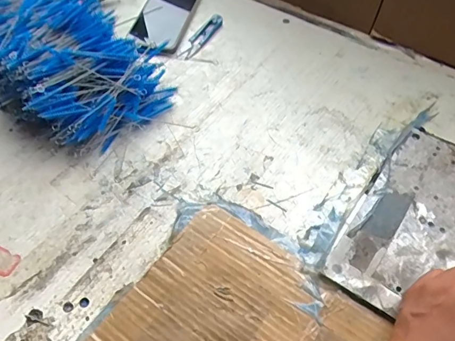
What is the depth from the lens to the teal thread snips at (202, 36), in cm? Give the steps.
Edge pixels: (220, 15), (178, 57)
Real span across the line of sight ≈ 8.7 cm
Apparent span = √((220 − 178)² + (57 − 15)²) = 59 px
Focal length ≈ 420 px
Distance = focal length × real span / apparent span = 420 × 8.7 / 59 = 61.9 cm
